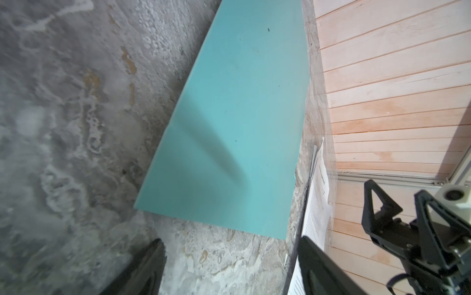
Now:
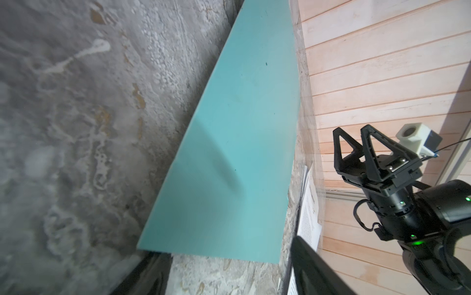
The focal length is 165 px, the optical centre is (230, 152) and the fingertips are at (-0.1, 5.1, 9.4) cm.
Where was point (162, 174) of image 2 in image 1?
[158, 142]
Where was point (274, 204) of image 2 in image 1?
[279, 181]
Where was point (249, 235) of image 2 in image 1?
[252, 209]
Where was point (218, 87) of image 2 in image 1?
[213, 53]
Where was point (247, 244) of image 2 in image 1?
[251, 218]
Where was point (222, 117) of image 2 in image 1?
[219, 86]
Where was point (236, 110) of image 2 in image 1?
[235, 79]
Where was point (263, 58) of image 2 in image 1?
[266, 23]
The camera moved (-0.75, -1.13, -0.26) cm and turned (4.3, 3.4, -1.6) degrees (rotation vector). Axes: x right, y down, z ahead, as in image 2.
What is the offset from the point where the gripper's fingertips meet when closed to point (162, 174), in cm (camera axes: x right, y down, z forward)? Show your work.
Same point in image 1: (158, 142)
Lens distortion: small, but non-square pixels can throw off triangulation
Depth by eye ≈ 9.5 cm
Right of the camera = (x - centre x) × depth / focal length = (162 - 230) × 9.5 / 165 = -3.9 cm
Down from the camera = (y - centre y) × depth / focal length = (174 - 152) × 9.5 / 165 = 1.3 cm
Offset = (right, down, depth) - fingertips = (-3.9, 1.3, 9.5) - (-0.1, 5.1, 9.4) = (-3.8, -3.8, 0.1) cm
Would the fingertips close on that exact spot? no
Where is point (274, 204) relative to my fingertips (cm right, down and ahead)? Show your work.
Same point in image 1: (279, 181)
Lens distortion: small
With the camera's turn undone = (279, 181) rotated by (-4.3, -3.4, 1.6) degrees = (268, 195)
Disparity in y = 195 - 204 = -9 px, too small to triangulate
Depth by eye ≈ 21.7 cm
Right of the camera ≈ 5.7 cm
Down from the camera ≈ 6.5 cm
Offset = (right, down, depth) - fingertips = (5.7, 6.5, 21.7) - (-0.1, 5.1, 9.4) = (5.8, 1.4, 12.3) cm
Would the fingertips close on that exact spot? no
